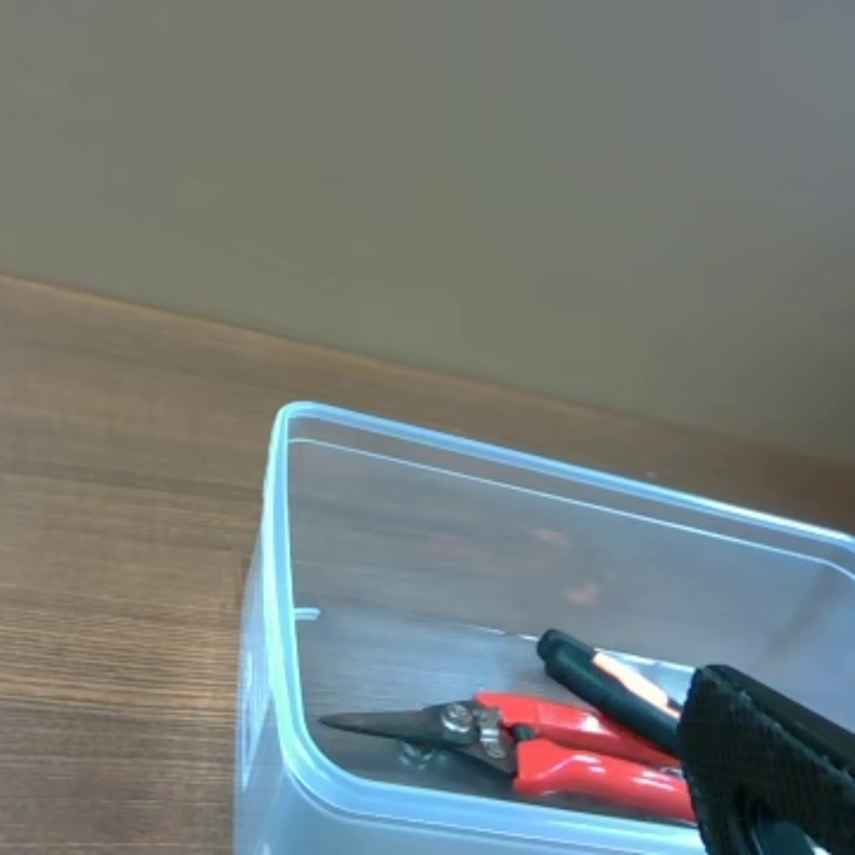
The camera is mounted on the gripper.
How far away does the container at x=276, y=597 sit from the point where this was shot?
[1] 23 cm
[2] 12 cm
1
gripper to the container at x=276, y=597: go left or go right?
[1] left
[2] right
1
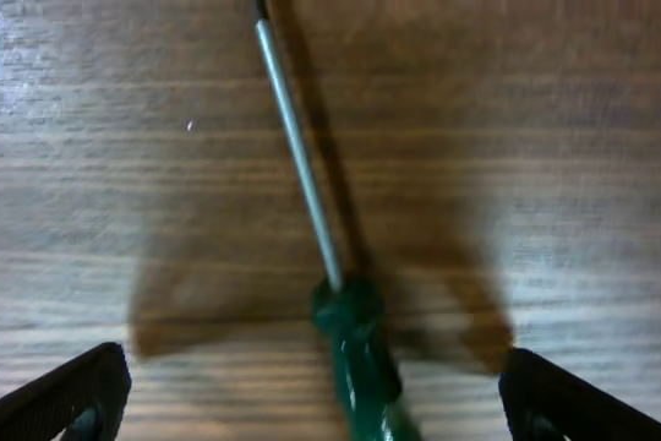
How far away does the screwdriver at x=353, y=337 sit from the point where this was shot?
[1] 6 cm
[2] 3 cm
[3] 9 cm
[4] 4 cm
3
